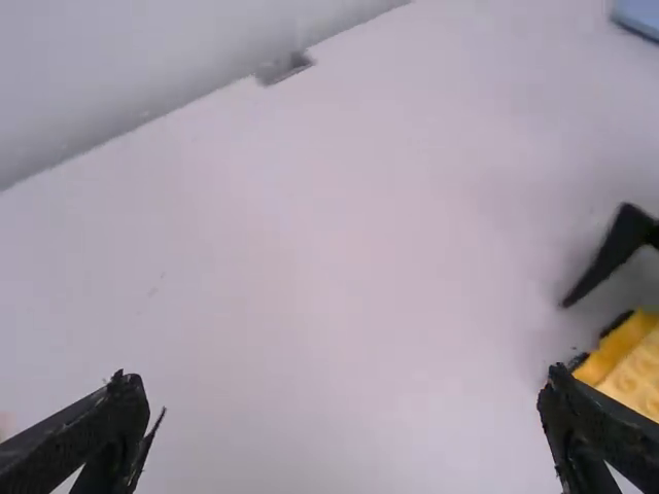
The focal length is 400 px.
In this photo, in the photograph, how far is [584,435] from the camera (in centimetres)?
7.9

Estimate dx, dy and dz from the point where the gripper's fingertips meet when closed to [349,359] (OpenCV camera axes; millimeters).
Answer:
(7, 39, 179)

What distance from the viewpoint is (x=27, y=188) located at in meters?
0.360

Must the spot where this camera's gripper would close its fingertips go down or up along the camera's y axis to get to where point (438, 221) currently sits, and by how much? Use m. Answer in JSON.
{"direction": "up", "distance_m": 0.058}

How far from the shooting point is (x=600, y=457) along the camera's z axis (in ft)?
0.248

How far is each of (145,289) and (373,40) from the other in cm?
37.1

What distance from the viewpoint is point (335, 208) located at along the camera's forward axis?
1.115ft

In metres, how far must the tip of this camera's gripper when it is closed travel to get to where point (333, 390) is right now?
0.178

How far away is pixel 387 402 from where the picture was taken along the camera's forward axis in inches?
10.17

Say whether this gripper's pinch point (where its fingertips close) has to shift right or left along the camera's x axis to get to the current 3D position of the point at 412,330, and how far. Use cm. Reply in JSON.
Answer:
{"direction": "right", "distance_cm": 5.2}

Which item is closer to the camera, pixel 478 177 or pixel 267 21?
pixel 478 177

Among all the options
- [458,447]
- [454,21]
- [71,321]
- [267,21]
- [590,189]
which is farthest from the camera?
[454,21]

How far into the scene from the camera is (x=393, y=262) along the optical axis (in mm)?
312

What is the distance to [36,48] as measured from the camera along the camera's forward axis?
1.076 feet

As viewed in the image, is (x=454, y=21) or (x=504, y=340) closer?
(x=504, y=340)

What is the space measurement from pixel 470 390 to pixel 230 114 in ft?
1.096

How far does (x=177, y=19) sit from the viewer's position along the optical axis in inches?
14.92

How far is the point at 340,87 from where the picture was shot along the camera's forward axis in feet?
1.388

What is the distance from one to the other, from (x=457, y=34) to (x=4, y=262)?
51.0 centimetres

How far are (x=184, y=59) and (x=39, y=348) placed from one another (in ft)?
0.980

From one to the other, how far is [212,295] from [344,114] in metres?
0.221

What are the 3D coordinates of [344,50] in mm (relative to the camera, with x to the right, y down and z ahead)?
(7, -229, 458)

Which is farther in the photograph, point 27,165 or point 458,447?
point 27,165

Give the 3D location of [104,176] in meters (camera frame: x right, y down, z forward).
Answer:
(-0.214, -0.068, 0.365)

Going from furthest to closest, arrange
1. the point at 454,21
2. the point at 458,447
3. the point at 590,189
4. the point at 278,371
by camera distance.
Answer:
the point at 454,21, the point at 590,189, the point at 278,371, the point at 458,447

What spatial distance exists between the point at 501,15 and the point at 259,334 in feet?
1.568

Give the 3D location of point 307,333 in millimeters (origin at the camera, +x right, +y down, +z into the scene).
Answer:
(-22, 58, 283)
